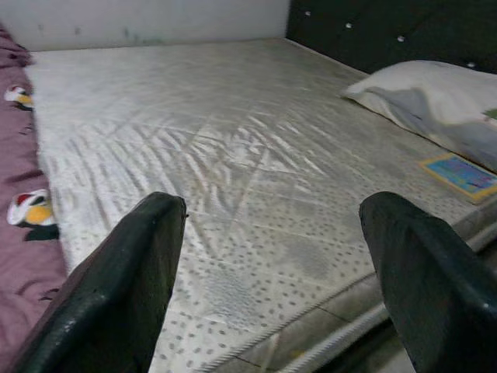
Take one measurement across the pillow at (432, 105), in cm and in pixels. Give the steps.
Physical size ≈ 24.6 cm
Edges: (419, 134), (451, 65)
Size in pixels = √((451 − 419)² + (134 − 65)²) = 76 px
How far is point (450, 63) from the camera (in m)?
1.125
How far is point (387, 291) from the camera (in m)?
0.089
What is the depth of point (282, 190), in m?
0.686
